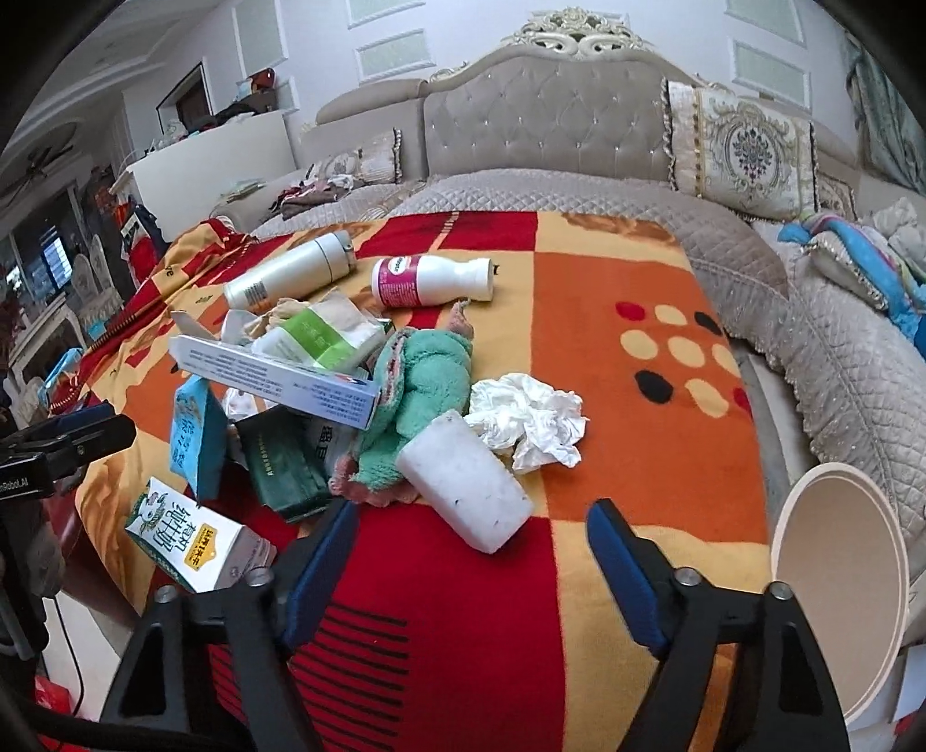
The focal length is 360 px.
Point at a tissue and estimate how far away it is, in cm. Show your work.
Pixel: (515, 408)
Endpoints: (468, 414), (583, 435)
Span in the image = √((583 - 468)² + (435 - 414)²) = 117 px
Actual span ≈ 6.3 cm
Depth = focal length × actual span / span in the image = 360 × 6.3 / 117 = 19.4 cm
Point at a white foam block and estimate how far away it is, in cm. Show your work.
Pixel: (451, 468)
Endpoints: (420, 432), (512, 535)
Span in the image = √((512 - 420)² + (535 - 432)²) = 138 px
Actual span ≈ 5.8 cm
Depth = focal length × actual span / span in the image = 360 × 5.8 / 138 = 15.1 cm
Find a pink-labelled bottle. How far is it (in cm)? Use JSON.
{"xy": [403, 280], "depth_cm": 30.1}
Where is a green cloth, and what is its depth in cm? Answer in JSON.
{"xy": [422, 369], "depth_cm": 20.2}
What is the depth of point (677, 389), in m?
0.219
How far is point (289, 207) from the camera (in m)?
1.246
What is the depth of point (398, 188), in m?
1.401
